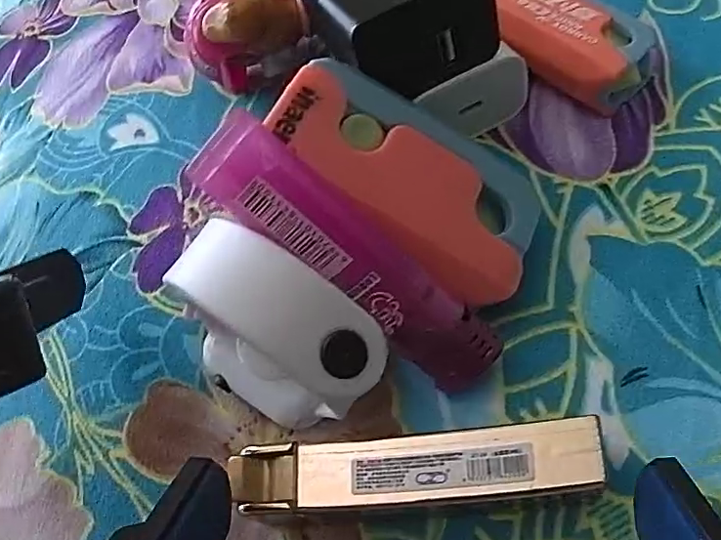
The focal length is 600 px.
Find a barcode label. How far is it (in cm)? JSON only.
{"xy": [271, 210], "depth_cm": 11.5}
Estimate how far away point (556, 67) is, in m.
0.174
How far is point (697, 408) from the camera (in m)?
0.132
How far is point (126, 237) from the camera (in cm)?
17.6
